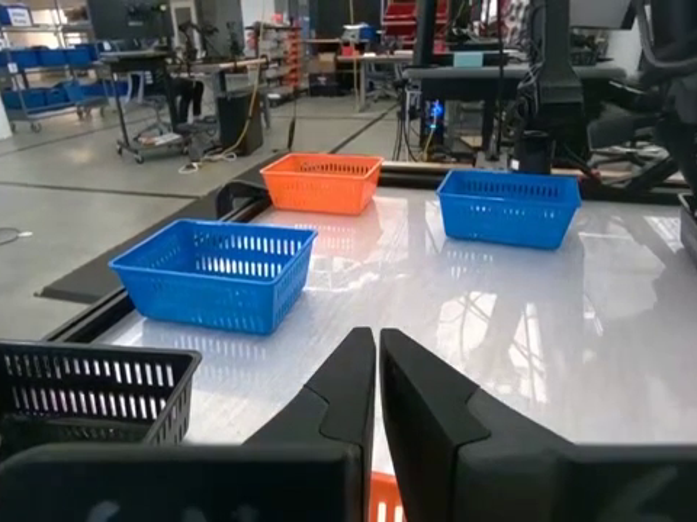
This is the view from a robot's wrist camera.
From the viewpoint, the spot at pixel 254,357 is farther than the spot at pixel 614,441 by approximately 0.093 meters.
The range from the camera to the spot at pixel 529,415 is 0.370 meters.
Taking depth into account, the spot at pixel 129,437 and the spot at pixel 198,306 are 0.150 meters apart.
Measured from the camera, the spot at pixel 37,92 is 4.115 meters away.
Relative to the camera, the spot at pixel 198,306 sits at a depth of 0.469 meters.
